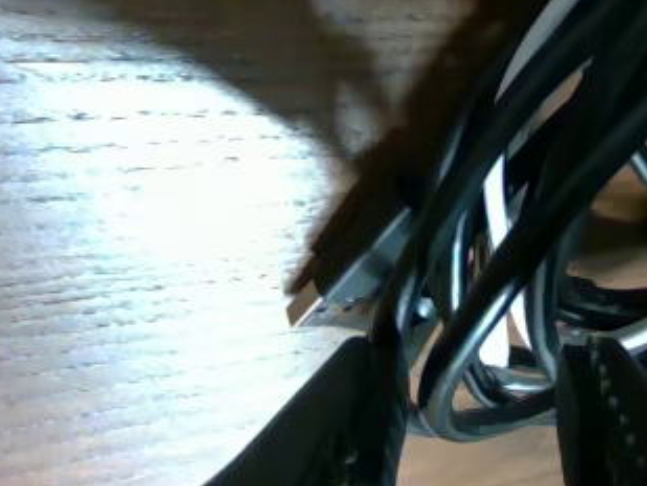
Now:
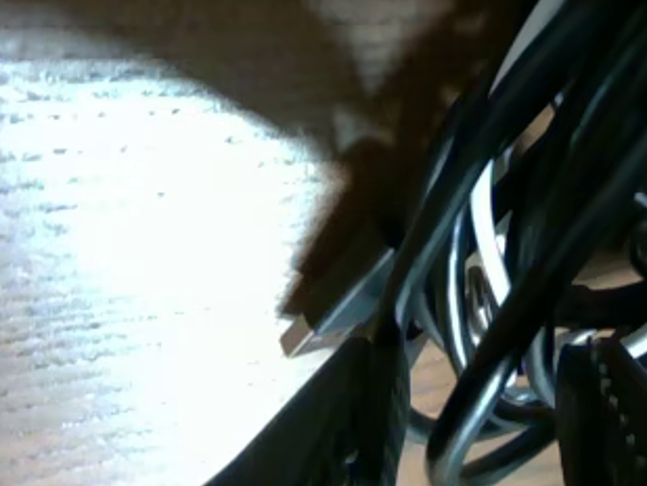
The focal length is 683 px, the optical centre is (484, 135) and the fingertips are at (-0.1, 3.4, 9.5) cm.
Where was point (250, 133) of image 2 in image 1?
[262, 122]
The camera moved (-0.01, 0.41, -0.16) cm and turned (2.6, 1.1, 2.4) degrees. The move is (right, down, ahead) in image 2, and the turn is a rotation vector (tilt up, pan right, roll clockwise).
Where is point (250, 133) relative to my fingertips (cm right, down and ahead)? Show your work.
In image 1: (262, 122)
Lens distortion: small
With the camera's turn undone = (262, 122) rotated by (-2.6, -1.1, -2.4) degrees = (248, 163)
Parallax in y = 163 − 133 = 30 px
Pixels from centre = 163 − 135 = 28 px
Depth = (focal length × move down − pixels from centre × move ahead) / parallax = (683 × 0.41 − 28 × (-0.16)) / 30 = (280.03 − (-4.48)) / 30 = 284.51 / 30 = 9.5 cm
Right of the camera = (x − centre x) × depth / focal length = (250 − 484) × 9.5 / 683 = -3.3 cm
Down from the camera = (y − centre y) × depth / focal length = (133 − 135) × 9.5 / 683 = 0.0 cm
Offset = (right, down, depth) − fingertips = (-3.3, 0.0, 9.5) − (-0.1, 3.4, 9.5) = (-3.2, -3.4, 0.0) cm
If I closed now, would that point be between the fingertips? no
